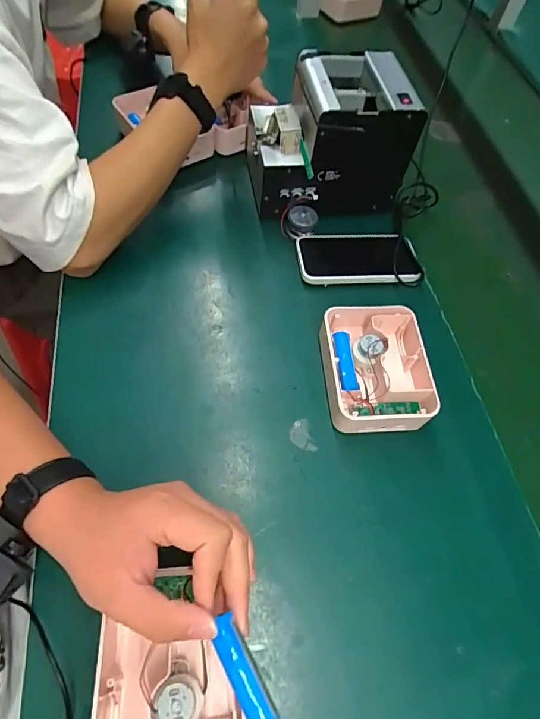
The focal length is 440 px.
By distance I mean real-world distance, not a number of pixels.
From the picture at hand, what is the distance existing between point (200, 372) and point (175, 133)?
0.269 m

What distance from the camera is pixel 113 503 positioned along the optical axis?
307 millimetres

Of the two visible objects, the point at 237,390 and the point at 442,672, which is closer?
the point at 442,672

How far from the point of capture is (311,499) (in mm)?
405

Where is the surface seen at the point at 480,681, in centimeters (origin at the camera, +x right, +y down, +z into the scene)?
(16.5, 25.2, 34.2)

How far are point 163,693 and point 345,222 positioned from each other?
52.5 centimetres

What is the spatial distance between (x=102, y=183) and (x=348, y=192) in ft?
0.970

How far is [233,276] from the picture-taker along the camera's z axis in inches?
21.25

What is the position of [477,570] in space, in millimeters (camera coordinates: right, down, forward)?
(182, 185, 384)

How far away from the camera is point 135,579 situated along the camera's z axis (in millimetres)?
278

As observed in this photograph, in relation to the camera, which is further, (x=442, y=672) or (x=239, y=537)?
(x=442, y=672)

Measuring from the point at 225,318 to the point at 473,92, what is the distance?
0.984 m

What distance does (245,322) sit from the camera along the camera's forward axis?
1.615ft

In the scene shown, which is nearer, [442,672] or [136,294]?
[442,672]

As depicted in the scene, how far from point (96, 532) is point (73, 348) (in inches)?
10.10

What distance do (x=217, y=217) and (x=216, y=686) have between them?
514mm

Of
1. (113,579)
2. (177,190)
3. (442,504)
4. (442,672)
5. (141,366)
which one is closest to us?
(113,579)

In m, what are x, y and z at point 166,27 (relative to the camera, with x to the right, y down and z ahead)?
(-0.149, -0.476, 0.627)

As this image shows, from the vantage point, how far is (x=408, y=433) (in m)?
0.440

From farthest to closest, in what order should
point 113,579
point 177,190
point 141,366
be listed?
point 177,190 → point 141,366 → point 113,579

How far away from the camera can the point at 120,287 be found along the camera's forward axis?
0.507 m

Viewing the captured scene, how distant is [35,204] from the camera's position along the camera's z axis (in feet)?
1.339

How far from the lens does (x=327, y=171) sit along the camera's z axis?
1.708 feet
